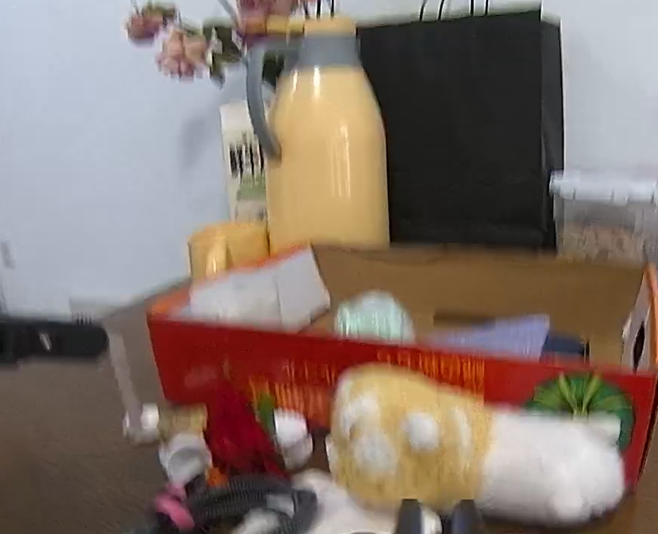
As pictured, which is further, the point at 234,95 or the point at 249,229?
the point at 234,95

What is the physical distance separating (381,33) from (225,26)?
0.240 metres

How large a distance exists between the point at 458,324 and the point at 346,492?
300 millimetres

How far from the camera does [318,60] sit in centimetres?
59.0

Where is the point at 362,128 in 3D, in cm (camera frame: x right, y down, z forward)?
(3.2, -15.1, 59.9)

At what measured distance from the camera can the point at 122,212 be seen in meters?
1.213

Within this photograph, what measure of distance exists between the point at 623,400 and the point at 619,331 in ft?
0.755

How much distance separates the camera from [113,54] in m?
1.129

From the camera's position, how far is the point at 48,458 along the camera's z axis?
1.137 feet

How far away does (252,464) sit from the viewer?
26.6 centimetres

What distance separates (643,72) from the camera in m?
0.597

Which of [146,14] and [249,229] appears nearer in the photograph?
[249,229]

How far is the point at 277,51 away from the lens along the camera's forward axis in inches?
22.43

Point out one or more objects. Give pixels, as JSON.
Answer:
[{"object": "thin tube", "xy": [119, 357]}]

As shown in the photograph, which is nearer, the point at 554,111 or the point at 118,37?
the point at 554,111

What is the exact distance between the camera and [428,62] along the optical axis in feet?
2.143

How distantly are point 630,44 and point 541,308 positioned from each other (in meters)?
0.395

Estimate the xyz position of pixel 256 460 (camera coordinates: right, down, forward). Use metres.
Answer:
(-0.038, 0.094, 0.266)
